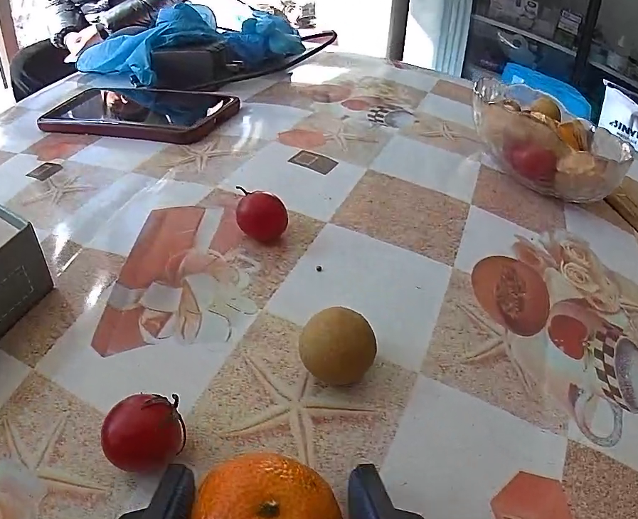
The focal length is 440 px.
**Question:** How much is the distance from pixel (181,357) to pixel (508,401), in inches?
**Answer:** 4.7 inches

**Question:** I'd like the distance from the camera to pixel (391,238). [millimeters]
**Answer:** 210 millimeters

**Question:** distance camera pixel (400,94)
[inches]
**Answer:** 15.1 inches

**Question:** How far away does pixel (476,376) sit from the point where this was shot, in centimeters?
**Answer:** 15.2 centimeters

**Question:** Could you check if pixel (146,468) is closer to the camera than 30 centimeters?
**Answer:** yes

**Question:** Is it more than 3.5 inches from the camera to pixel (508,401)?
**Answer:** yes

